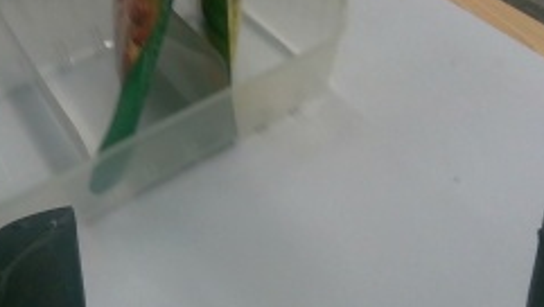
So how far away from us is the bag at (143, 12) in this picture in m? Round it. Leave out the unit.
0.21

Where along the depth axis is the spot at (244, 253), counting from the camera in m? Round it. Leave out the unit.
0.25

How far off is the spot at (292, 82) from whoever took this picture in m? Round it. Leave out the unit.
0.28

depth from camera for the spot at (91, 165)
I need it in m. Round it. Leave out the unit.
0.22

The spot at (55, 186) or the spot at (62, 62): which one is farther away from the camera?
spot at (62, 62)

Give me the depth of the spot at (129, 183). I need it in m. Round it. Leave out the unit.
0.25

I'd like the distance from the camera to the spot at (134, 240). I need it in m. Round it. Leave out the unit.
0.25

